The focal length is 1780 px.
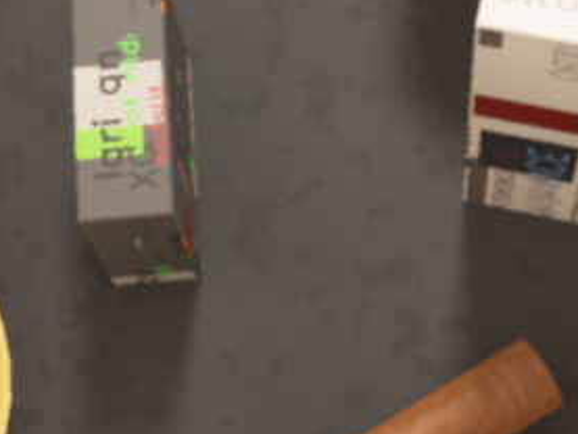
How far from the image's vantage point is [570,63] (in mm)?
478

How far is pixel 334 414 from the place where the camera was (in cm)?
59.4

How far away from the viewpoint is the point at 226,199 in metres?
0.619

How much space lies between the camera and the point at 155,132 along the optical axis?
549mm

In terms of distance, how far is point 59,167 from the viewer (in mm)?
626

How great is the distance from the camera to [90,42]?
1.835 ft
